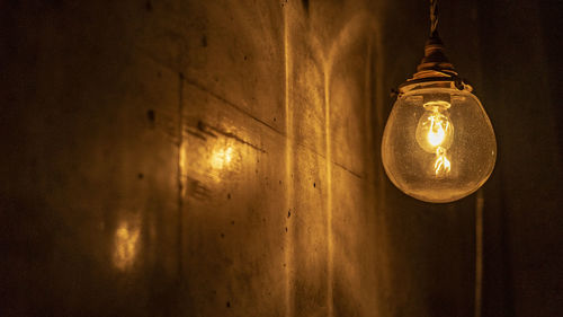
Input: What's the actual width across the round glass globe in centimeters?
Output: 13.0
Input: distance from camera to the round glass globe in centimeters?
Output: 77.4
